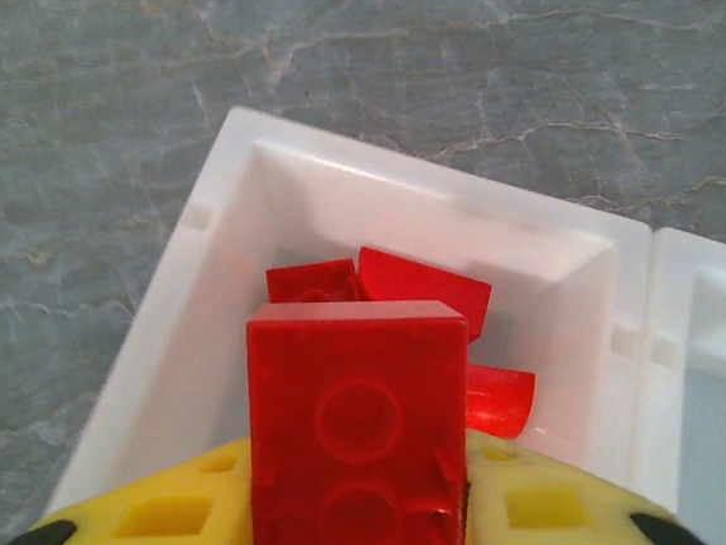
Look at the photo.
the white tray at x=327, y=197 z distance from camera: 15.1 cm.
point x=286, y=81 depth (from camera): 23.7 cm.
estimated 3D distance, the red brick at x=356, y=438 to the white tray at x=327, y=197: 9.4 cm.
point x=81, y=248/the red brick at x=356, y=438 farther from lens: Point x=81, y=248.
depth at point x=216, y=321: 14.6 cm.
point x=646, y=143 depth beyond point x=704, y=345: 6.7 cm.
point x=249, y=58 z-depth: 24.0 cm.
